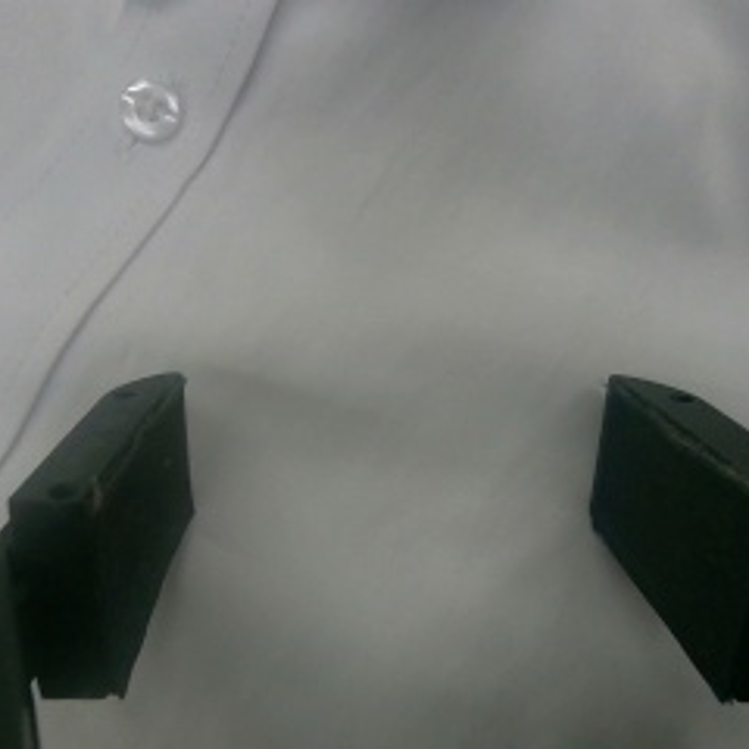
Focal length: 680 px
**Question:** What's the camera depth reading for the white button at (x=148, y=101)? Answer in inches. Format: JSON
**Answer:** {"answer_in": 4.9}

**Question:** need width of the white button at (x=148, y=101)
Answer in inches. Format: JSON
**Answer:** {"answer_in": 0.4}

